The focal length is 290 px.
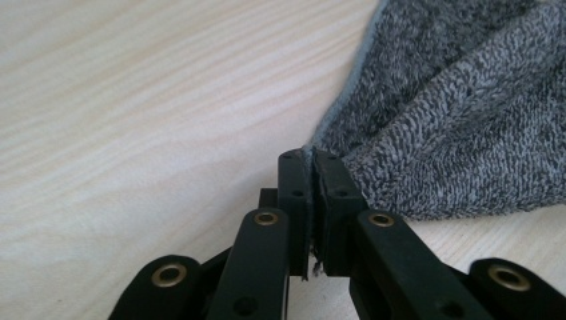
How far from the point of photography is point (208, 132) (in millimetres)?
142

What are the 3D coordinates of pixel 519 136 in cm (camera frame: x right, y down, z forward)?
(11.3, -1.1, 13.7)

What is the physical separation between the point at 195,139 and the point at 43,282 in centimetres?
8.1

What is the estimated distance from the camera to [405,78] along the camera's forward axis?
0.540ft

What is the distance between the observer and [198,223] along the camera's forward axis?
12.4cm

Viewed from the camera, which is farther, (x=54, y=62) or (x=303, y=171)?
(x=54, y=62)

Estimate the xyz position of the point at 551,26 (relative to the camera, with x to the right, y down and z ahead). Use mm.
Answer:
(124, -62, 133)

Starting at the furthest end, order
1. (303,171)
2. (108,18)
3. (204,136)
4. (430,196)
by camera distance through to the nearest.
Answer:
(108,18), (204,136), (430,196), (303,171)

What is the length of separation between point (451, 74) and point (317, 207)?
0.256ft

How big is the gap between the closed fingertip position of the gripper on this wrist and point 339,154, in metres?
0.029

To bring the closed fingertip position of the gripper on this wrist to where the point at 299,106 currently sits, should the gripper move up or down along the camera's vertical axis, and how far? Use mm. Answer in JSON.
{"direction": "up", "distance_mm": 36}

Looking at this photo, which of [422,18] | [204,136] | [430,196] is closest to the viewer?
[430,196]

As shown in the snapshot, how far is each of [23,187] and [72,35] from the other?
8.8 centimetres

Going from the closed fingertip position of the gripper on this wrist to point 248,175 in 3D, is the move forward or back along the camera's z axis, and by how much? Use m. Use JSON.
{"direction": "forward", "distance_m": 0.022}

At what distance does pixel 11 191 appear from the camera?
12.1 centimetres

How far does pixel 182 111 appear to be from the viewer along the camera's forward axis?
14.6 centimetres

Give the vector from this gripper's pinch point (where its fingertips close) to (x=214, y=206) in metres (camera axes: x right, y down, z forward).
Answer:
(-0.040, 0.013, 0.015)

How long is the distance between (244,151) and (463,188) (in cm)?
9.7

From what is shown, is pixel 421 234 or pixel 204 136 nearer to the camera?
pixel 421 234

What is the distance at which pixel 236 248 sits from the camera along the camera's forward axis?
0.063 metres

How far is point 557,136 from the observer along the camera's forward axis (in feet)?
0.450

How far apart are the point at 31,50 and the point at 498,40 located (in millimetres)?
230

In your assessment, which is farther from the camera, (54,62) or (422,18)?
(422,18)

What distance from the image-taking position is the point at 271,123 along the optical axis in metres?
0.148

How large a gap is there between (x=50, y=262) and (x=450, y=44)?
0.233 metres

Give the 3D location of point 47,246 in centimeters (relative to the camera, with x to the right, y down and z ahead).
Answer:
(-9.4, 3.4, 11.4)

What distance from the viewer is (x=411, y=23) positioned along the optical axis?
18.2 centimetres
